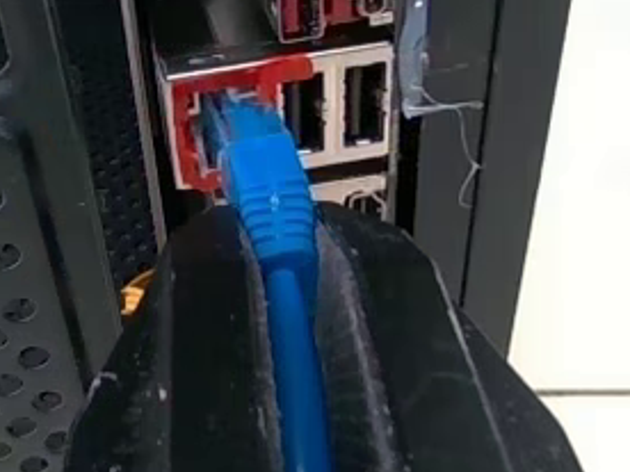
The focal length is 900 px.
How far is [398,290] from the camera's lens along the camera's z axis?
7.5cm

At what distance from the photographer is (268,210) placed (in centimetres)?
9.0

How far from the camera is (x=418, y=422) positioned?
65 millimetres

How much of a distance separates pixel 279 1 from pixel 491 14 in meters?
0.032

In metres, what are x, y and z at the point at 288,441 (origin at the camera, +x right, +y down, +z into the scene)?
(-0.002, 0.016, 0.073)

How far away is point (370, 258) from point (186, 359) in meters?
0.019

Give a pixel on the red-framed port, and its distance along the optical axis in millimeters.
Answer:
(206,115), 121 millimeters

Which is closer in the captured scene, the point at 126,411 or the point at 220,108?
the point at 126,411

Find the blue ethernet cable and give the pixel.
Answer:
(268, 204)

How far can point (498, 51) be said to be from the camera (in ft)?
0.445

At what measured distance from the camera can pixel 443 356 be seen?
0.071 metres

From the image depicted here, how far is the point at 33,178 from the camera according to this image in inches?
4.86

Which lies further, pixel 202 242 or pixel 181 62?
pixel 181 62

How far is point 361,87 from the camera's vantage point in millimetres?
130

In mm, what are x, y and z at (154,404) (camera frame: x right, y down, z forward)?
(-12, 12, 67)

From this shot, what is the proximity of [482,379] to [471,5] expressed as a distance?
0.245 feet

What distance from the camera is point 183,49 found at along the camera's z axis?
12.0 cm

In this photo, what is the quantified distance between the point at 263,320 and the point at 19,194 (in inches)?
2.55
